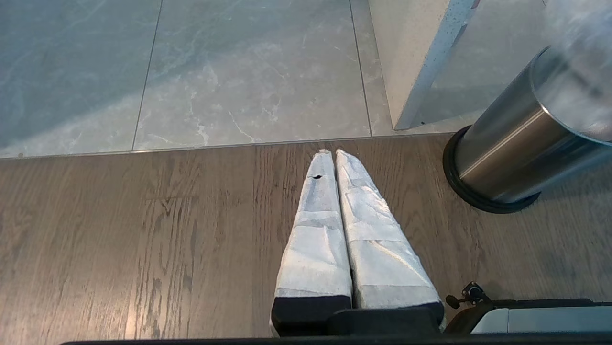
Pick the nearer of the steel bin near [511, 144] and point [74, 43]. steel bin near [511, 144]
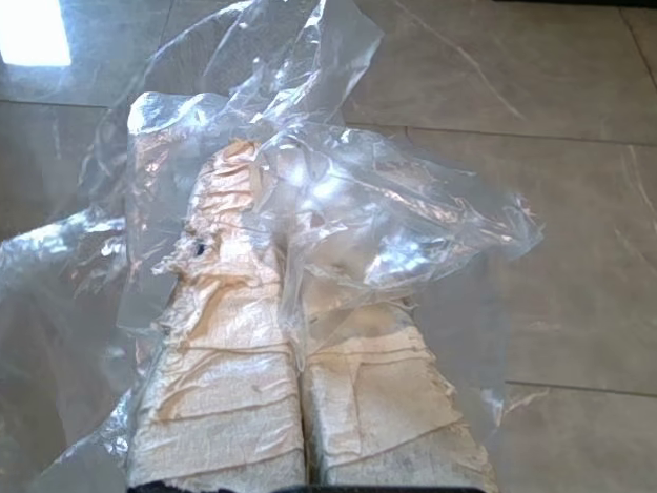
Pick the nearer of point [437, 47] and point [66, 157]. point [66, 157]
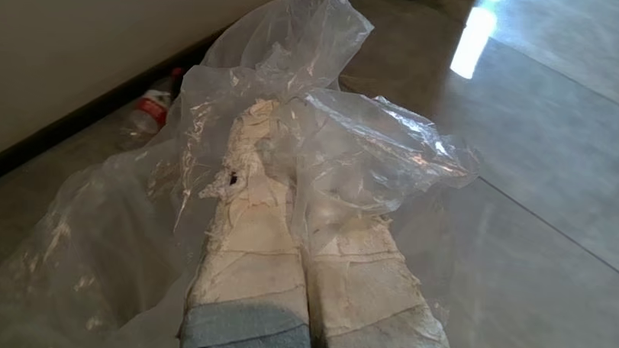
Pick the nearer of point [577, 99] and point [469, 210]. point [469, 210]
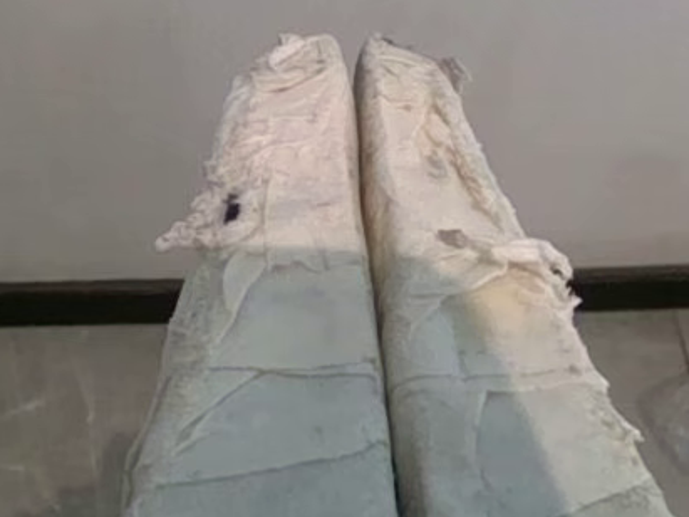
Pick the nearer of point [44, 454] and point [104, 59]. point [104, 59]
